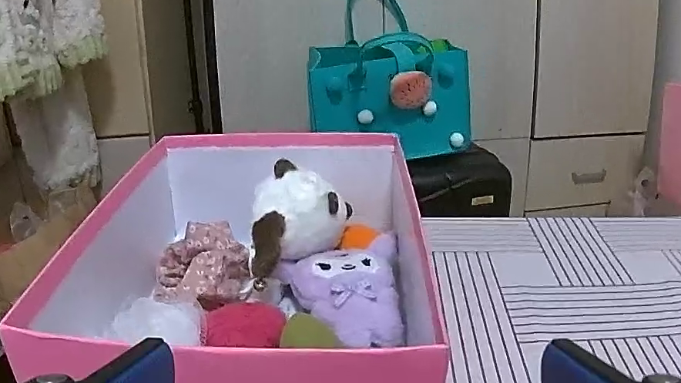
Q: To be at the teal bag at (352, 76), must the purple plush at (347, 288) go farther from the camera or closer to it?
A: farther
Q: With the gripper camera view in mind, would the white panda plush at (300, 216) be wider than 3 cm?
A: yep
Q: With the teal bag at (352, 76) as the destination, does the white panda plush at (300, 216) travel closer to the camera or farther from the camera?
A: farther
